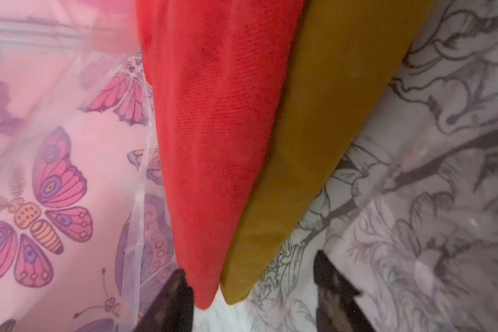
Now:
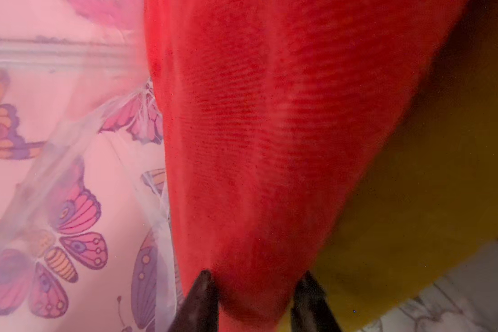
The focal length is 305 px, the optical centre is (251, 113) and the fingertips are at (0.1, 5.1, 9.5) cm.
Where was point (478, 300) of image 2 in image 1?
[389, 147]
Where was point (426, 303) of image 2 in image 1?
[357, 166]
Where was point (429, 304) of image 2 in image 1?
[360, 166]
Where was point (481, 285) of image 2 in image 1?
[388, 130]
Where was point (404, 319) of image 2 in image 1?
[343, 186]
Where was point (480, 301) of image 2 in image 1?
[390, 146]
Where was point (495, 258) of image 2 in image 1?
[395, 108]
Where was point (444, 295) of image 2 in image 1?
[367, 152]
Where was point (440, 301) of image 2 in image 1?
[366, 159]
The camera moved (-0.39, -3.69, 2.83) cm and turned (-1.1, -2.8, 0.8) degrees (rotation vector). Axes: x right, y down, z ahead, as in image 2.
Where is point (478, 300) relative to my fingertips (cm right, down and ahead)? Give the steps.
In image 1: (389, 147)
Lens distortion: small
With the camera's turn undone = (389, 147) rotated by (1.1, 2.8, -0.8) degrees = (408, 140)
Disparity in y = 140 - 300 = -160 px
Pixels from centre = 140 - 113 = 27 px
Depth = (focal length × move down - pixels from centre × move ahead) / disparity = (305 × (-3.69) - 27 × 2.83) / (-160) = (-1125.45 - 76.41) / (-160) = -1201.86 / (-160) = 7.5 cm
Right of the camera ≈ 5.7 cm
Down from the camera ≈ 4.4 cm
From the fingertips = (right, down, depth) - fingertips = (5.7, 4.4, 7.5) - (0.1, 5.1, 9.5) = (5.6, -0.7, -2.0) cm
Is that point where the fingertips would close? no
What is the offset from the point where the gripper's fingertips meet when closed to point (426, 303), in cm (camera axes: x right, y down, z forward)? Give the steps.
In image 1: (357, 166)
Lens distortion: small
With the camera's turn undone = (357, 166) rotated by (1.1, 2.8, -0.8) degrees = (374, 159)
Disparity in y = 159 - 303 = -144 px
Pixels from centre = 159 - 113 = 46 px
Depth = (focal length × move down - pixels from centre × move ahead) / disparity = (305 × (-3.69) - 46 × 2.83) / (-144) = (-1125.45 - 130.18) / (-144) = -1255.63 / (-144) = 8.7 cm
Right of the camera ≈ 5.0 cm
Down from the camera ≈ 5.1 cm
From the fingertips = (right, down, depth) - fingertips = (5.0, 5.1, 8.7) - (0.1, 5.1, 9.5) = (4.9, 0.0, -0.8) cm
Is that point where the fingertips would close? maybe
